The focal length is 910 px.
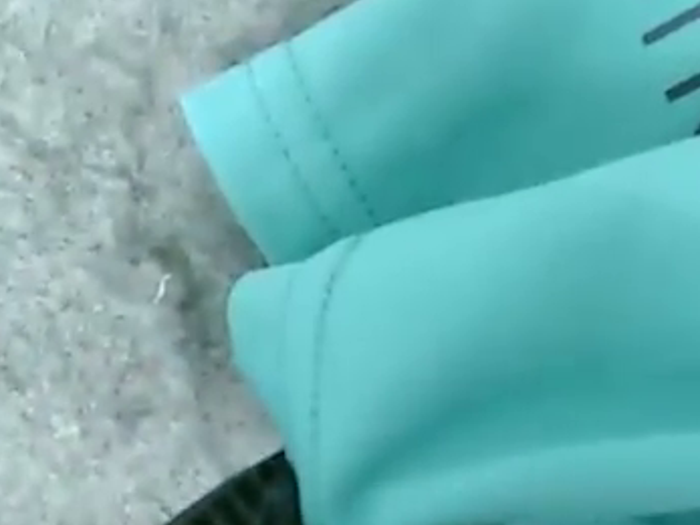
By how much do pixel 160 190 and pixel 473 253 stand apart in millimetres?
61

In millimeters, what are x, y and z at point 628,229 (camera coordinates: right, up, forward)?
(33, 4, 108)

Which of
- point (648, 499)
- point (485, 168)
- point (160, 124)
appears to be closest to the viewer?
point (648, 499)

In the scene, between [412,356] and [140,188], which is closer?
[412,356]

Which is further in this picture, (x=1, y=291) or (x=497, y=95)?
(x=1, y=291)

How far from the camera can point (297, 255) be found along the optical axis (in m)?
0.135

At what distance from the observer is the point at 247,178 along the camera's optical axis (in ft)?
0.440

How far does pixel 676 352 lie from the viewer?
4.23 inches

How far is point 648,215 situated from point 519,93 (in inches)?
1.11

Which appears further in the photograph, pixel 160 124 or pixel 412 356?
pixel 160 124

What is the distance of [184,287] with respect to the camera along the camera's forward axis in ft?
0.496

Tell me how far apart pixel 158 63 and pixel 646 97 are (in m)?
0.077

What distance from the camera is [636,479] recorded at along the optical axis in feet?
0.353

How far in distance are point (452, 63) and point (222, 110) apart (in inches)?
1.33

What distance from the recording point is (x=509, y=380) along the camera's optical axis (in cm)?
11.2

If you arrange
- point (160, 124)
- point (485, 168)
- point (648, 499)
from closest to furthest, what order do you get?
1. point (648, 499)
2. point (485, 168)
3. point (160, 124)

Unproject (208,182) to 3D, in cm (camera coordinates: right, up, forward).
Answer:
(-2.3, 1.3, 15.0)

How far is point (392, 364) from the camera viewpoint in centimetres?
11.5

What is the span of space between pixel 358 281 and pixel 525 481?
33 mm

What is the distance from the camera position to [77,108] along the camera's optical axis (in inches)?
6.07

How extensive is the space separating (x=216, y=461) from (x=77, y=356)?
30 millimetres

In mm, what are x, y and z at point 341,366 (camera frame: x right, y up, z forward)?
(-1, -14, 118)

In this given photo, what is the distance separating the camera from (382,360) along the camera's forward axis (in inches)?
4.56
